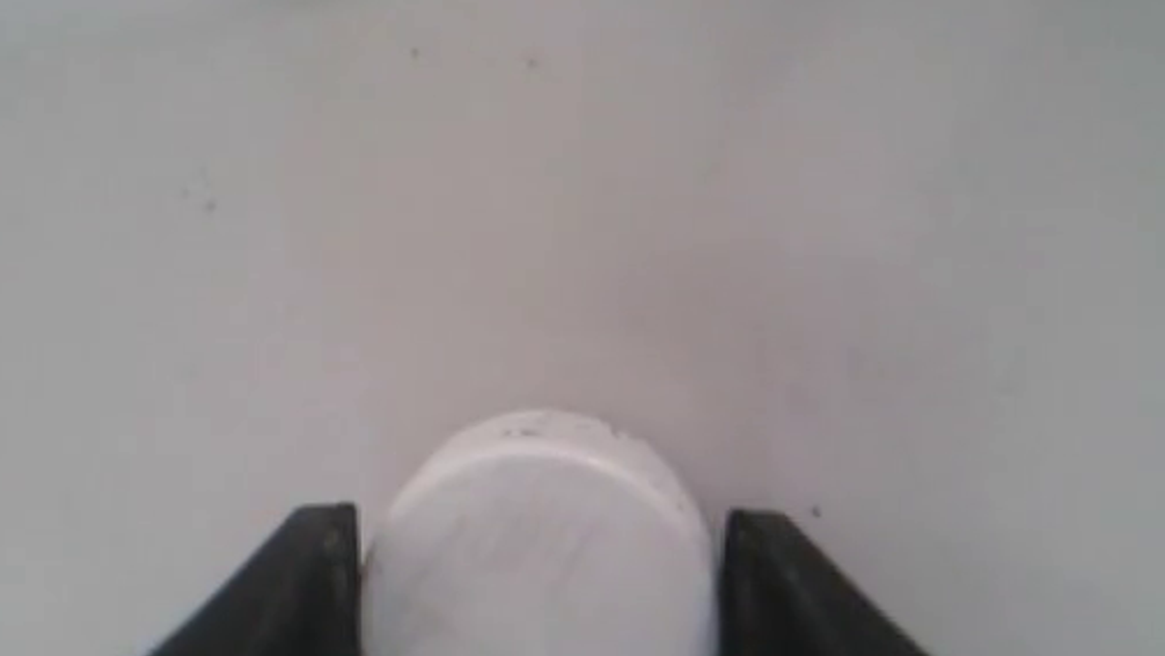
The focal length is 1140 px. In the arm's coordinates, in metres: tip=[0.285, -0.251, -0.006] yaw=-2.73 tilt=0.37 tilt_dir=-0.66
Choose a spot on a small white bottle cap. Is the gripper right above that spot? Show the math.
Small white bottle cap: at (540, 633)
Spot straight below the gripper: (555, 596)
Offset right in the picture ≈ 0.001 m
Offset up in the picture ≈ 0.001 m
Picture right, in the arm's axes = (cos(yaw), sin(yaw)) = (cos(-2.73), sin(-2.73)) = (-0.916, -0.400)
Picture up, in the arm's axes = (-sin(yaw), cos(yaw)) = (0.400, -0.916)
Move = offset right × picture right + offset up × picture up = 0.001 × (-0.916, -0.400) + 0.001 × (0.400, -0.916) = (-0.001, -0.001) m
Target = tip + move = (0.285, -0.251) + (-0.001, -0.001) = (0.284, -0.252) m
Length of the move = √((-0.001)² + (-0.001)²) = 0.001 m
Lined up (within 0.02 m)? 0.001 < 0.02, so yes
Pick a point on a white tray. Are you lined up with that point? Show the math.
White tray: at (846, 135)
Spot straight below the gripper: (555, 596)
Offset right in the picture ≈ 0.030 m
Offset up in the picture ≈ 0.049 m
Picture right, in the arm's axes = (cos(yaw), sin(yaw)) = (cos(-2.73), sin(-2.73)) = (-0.916, -0.400)
Picture up, in the arm's axes = (-sin(yaw), cos(yaw)) = (0.400, -0.916)
Move = offset right × picture right + offset up × picture up = 0.030 × (-0.916, -0.400) + 0.049 × (0.400, -0.916) = (-0.008, -0.057) m
Target = tip + move = (0.285, -0.251) + (-0.008, -0.057) = (0.277, -0.308) m
Length of the move = √((-0.008)² + (-0.057)²) = 0.058 m
Lined up (within 0.02 m)? 0.058 ≥ 0.02, so no
